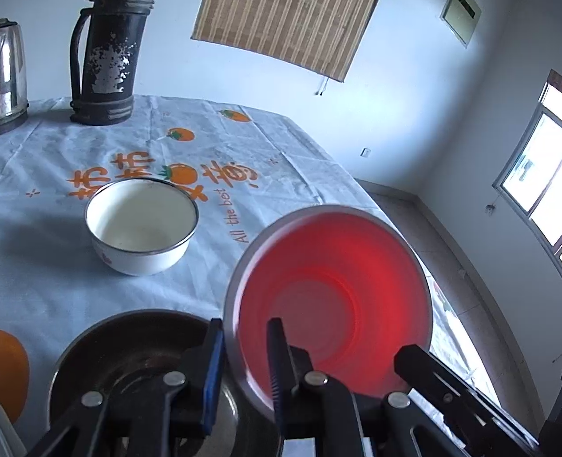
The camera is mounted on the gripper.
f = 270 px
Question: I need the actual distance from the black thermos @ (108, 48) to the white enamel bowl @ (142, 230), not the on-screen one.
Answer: roughly 35.7 centimeters

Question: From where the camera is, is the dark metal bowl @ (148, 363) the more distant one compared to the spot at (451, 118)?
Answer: no

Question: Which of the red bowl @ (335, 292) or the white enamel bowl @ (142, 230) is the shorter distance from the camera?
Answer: the red bowl

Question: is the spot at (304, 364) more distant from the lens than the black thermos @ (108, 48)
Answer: no

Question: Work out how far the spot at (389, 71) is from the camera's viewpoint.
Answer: roughly 195.0 centimeters

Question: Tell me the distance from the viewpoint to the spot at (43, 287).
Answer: roughly 16.5 centimeters

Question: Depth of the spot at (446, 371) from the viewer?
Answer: roughly 10.2 centimeters

